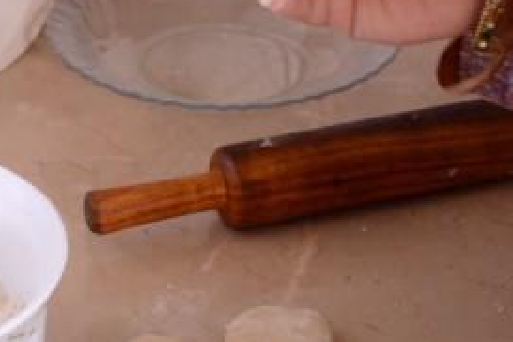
> Looking at this photo, what's the depth of the glass plate at (198, 40)?
[A] 1.44 m
[B] 2.63 m
A
> What's the depth to the wooden rolling pin at (337, 170)?
[A] 1.23 m
[B] 2.65 m
A
> what's the real distance the glass plate at (198, 40) to the wooden rolling pin at (337, 170)
[A] 0.15 m
[B] 0.24 m
B
